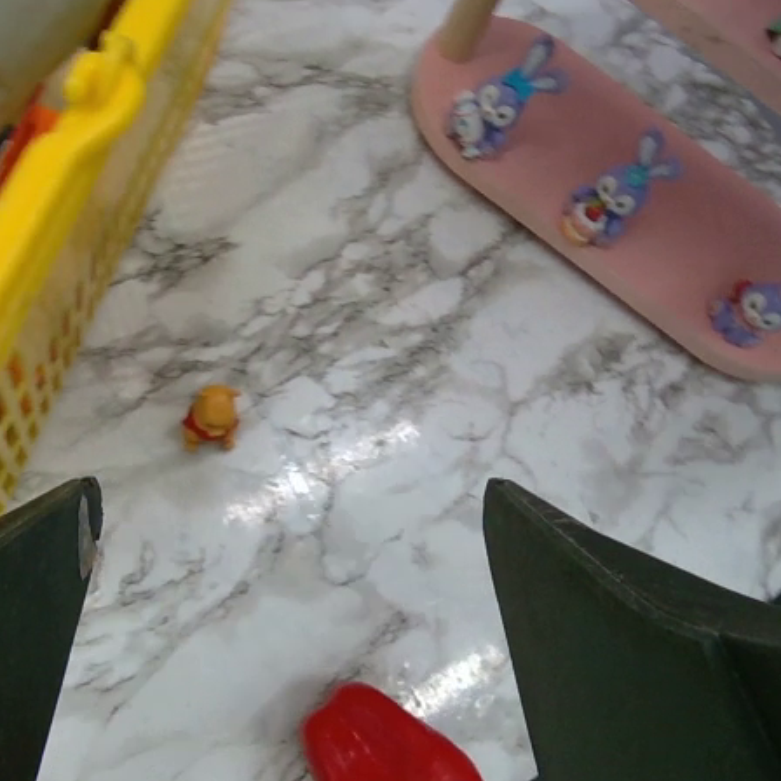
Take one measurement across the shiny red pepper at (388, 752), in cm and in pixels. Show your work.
Physical size ≈ 7.5 cm
Edge pixels: (305, 752), (461, 752)
Apparent size = 461 - 305 = 156 px
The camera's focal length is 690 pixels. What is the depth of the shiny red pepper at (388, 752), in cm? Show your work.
Depth = focal length · physical size / apparent size = 690 · 7.5 / 156 = 33.2 cm
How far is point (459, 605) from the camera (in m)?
0.415
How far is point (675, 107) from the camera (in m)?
0.630
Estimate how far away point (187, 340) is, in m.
0.429
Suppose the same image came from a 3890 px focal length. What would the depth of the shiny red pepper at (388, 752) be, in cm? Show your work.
Depth = focal length · physical size / apparent size = 3890 · 7.5 / 156 = 187.0 cm
